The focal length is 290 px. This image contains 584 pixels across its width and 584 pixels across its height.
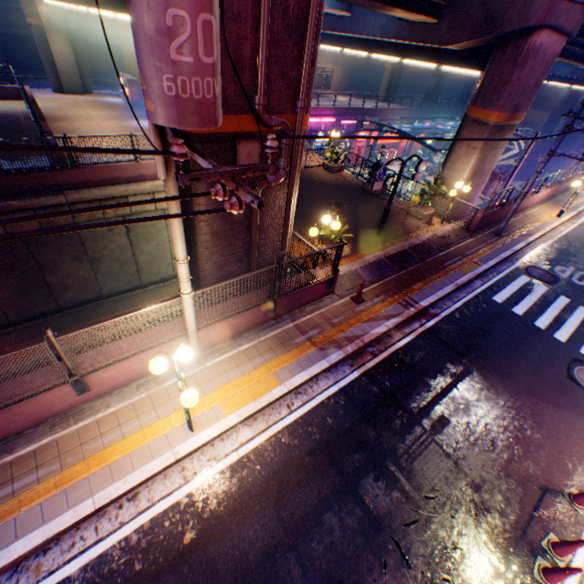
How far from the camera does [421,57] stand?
15.3 metres

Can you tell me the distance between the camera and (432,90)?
5575cm

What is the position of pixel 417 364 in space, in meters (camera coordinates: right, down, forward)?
(3.65, 2.11, 8.48)

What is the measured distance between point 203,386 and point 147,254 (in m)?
12.2

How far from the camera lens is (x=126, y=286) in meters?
16.9

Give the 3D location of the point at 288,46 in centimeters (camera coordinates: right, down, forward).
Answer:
(-6, -496, 589)

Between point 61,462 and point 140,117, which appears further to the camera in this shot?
point 140,117

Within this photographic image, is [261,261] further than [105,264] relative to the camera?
No

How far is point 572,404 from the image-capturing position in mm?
8094

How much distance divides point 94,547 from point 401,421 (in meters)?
6.41

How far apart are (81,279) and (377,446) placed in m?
16.0

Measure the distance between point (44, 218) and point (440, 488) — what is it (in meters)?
7.81

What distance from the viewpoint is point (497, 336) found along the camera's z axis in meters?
9.82

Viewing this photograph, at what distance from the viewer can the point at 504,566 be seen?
525cm

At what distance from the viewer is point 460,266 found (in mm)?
12516

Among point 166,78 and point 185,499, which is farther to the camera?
point 185,499

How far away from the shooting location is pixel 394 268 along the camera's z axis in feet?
38.2

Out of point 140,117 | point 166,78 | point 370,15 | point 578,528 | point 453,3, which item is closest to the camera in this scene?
point 166,78

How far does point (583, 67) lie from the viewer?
28.0 meters

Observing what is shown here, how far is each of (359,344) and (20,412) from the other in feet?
25.2

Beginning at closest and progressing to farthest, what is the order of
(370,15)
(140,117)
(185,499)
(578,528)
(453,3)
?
(185,499) → (578,528) → (453,3) → (370,15) → (140,117)

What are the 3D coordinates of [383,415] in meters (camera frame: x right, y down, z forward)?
(2.25, 3.03, 7.16)

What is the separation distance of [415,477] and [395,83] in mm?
59083
